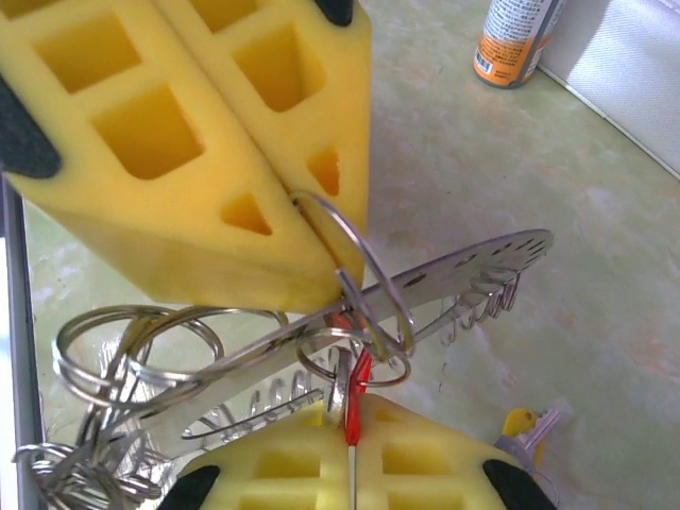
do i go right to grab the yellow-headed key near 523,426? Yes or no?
yes
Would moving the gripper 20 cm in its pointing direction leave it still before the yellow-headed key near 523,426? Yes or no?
no
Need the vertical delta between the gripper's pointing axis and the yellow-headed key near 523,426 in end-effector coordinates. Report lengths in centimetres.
It's 11.2 cm down.
